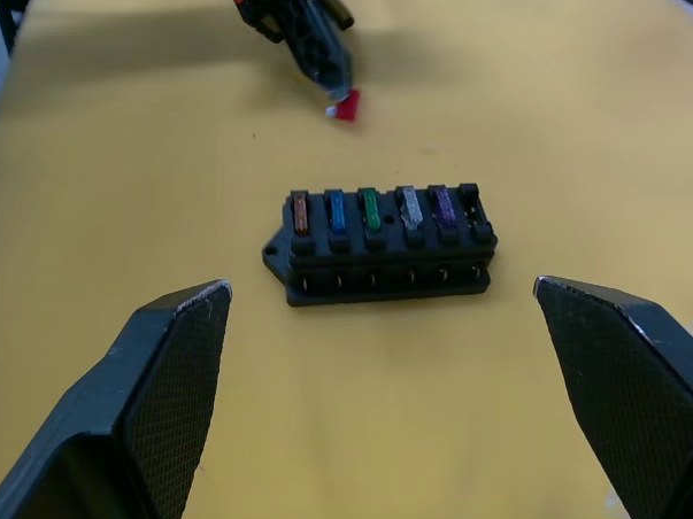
<question>Which of these two is further from the camera: point x=56, y=8, point x=307, y=317?</question>
<answer>point x=56, y=8</answer>
<question>Give me the depth of point x=567, y=311. A rough figure will do.</question>
<answer>about 9 centimeters</answer>
<question>Which has the larger distance to the camera, point x=347, y=295 or point x=256, y=64?</question>
<answer>point x=256, y=64</answer>
<question>What depth would a depth sensor at the camera report for point x=432, y=323? A rough figure will do.</question>
<answer>about 20 centimeters</answer>
<question>Checking: how far is point x=672, y=334 from point x=56, y=8? A rough figure will do.</question>
<answer>about 42 centimeters</answer>
<question>Please give distance of point x=567, y=311 from point x=432, y=323. A rough figure will do.</question>
<answer>about 11 centimeters</answer>
